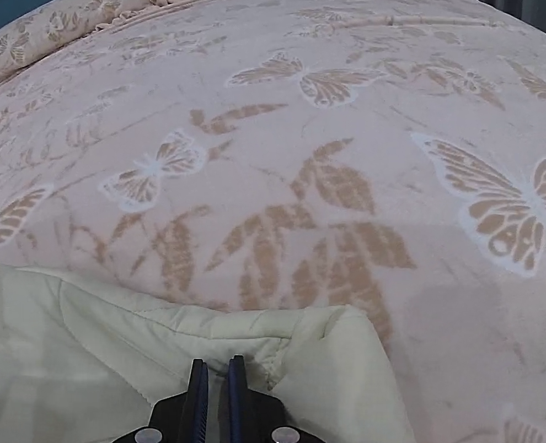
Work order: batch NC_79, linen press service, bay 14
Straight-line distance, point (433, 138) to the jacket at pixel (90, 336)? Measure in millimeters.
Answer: The estimated distance from the jacket at pixel (90, 336) to point (433, 138) is 222 millimetres.
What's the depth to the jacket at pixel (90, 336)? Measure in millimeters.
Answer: The camera's distance to the jacket at pixel (90, 336) comes out to 120 millimetres.
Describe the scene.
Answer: A pale pink cloth with tan leaves and white-outlined butterflies covers a bed-like surface. In the foreground lies a pale, greenish-cream padded item with stitched seams. Two dark gripper fingers reach in from the bottom edge.
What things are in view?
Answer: Patterned bedding, a pale stitched garment, black gripper fingers
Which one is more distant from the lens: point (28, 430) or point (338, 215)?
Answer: From the camera's viewpoint, the farther of point (28, 430) and point (338, 215) is point (338, 215).
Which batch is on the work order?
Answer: The work order lists batch NC_79.
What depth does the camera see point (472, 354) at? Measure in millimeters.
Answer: From where the picture was taken, point (472, 354) is about 105 millimetres away.
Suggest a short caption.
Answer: Gripper reaching for pale fabric on a butterfly print
